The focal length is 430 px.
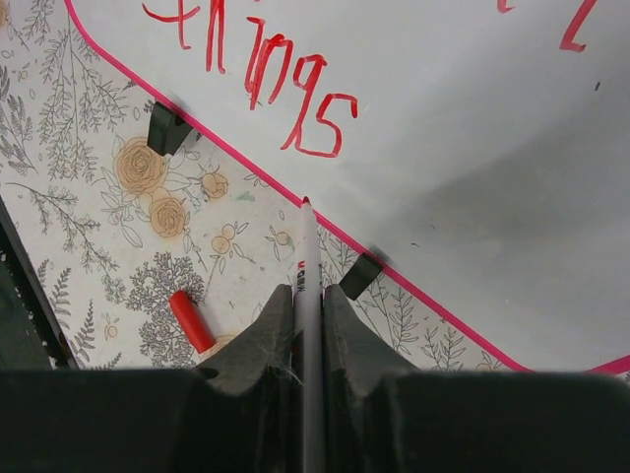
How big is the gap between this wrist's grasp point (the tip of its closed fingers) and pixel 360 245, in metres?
0.081

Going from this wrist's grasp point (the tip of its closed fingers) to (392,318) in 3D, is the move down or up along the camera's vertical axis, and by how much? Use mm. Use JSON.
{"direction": "down", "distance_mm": 29}

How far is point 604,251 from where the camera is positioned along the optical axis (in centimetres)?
14.7

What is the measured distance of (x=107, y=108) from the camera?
295mm

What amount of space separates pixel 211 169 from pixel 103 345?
145mm

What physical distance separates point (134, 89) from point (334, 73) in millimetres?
181

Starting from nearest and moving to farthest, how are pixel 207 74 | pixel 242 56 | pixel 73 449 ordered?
pixel 73 449 < pixel 242 56 < pixel 207 74

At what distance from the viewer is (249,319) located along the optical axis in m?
0.272

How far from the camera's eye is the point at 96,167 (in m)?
0.297

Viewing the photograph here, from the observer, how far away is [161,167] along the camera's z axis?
286mm

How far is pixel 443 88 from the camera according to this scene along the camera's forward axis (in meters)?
0.148

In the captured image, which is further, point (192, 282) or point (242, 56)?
point (192, 282)

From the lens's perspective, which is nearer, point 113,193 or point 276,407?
point 276,407

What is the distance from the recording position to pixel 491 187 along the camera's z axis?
0.523 feet

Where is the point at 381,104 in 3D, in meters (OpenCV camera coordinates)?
(0.026, -0.051, 0.167)

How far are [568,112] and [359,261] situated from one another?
0.116 metres

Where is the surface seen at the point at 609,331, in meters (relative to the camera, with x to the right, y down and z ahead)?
(0.115, 0.037, 0.165)

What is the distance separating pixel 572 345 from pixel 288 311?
0.445 ft

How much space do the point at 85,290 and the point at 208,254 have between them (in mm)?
99

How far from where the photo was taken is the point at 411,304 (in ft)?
0.819

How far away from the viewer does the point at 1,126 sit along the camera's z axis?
31.6 cm

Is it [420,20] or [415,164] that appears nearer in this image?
[420,20]

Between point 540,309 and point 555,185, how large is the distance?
0.061 m

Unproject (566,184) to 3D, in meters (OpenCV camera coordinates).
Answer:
(0.084, -0.017, 0.142)

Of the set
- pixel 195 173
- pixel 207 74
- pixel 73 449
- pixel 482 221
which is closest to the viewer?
pixel 73 449

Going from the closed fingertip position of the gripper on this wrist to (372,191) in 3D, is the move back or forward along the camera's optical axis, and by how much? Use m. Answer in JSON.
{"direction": "forward", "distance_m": 0.048}

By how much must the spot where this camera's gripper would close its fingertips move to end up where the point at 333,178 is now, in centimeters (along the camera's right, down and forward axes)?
(1.1, -4.8, 5.8)
